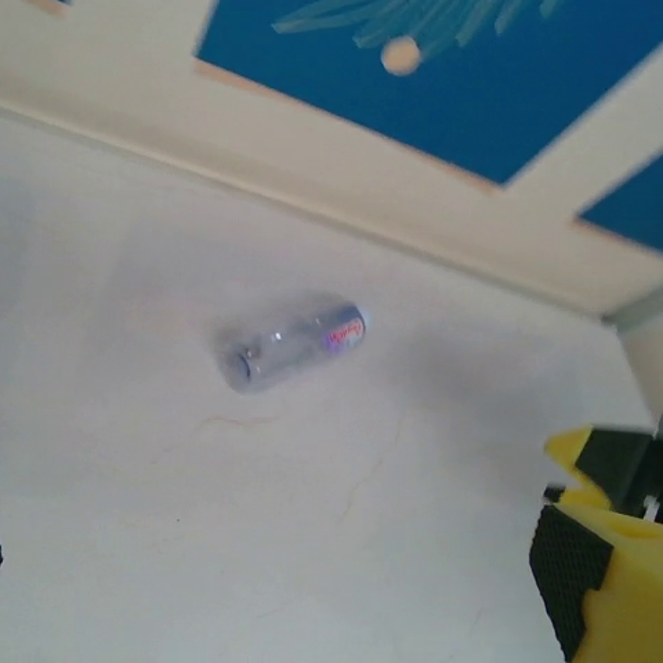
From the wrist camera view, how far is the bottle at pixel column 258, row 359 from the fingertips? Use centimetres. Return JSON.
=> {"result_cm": 42.4}
